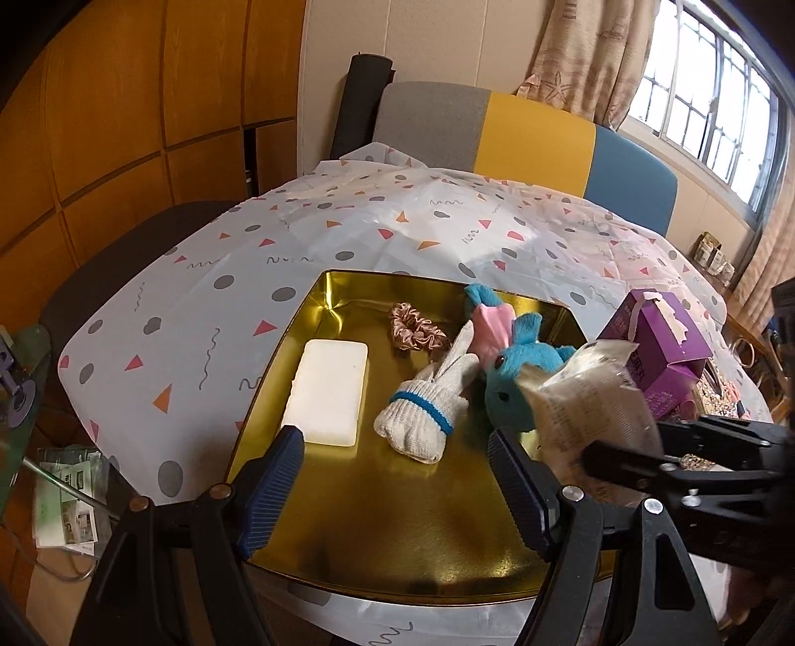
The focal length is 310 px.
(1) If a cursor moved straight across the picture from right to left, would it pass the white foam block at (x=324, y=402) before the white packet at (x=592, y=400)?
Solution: No.
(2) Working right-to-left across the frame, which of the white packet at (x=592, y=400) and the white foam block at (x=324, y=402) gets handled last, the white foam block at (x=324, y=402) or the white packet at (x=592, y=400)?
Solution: The white foam block.
